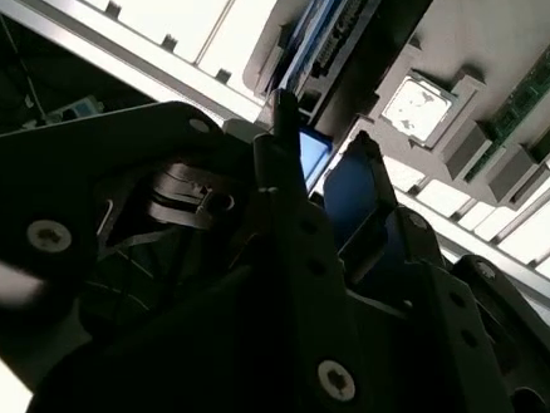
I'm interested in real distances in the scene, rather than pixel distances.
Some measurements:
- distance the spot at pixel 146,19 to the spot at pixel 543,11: 23.6 cm
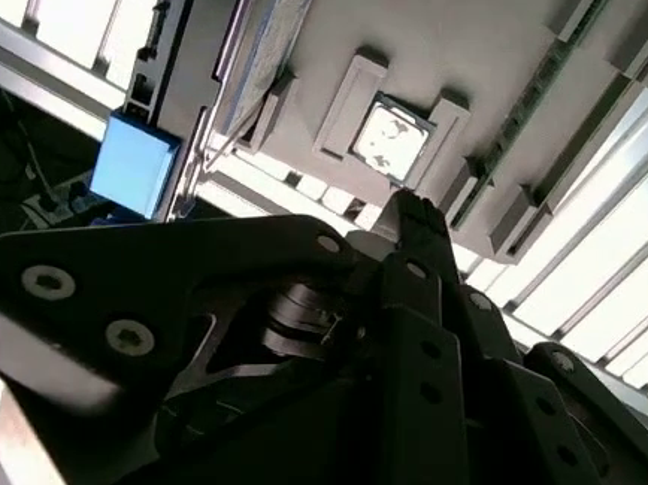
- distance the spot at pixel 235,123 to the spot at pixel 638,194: 23.6 cm
